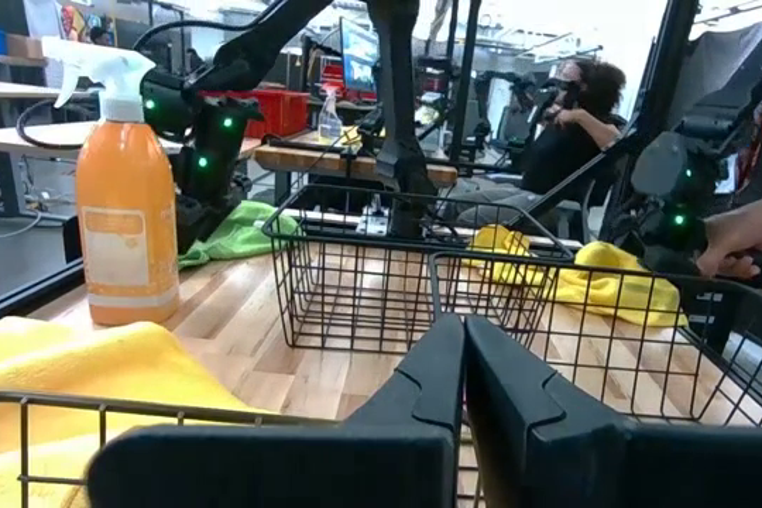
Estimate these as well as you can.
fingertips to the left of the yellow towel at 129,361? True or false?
false
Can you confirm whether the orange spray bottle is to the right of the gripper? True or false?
false
